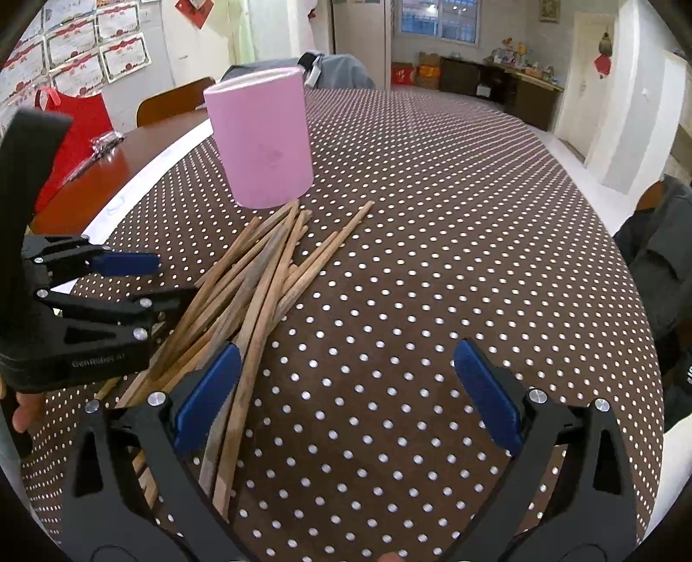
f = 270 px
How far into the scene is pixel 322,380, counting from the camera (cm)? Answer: Looks like 13.3 cm.
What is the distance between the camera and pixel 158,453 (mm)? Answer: Maybe 40 mm.
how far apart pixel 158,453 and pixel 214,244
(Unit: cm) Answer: I'd say 18.4 cm.
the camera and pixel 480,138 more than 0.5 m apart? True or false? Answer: false
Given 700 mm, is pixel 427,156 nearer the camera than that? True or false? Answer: true
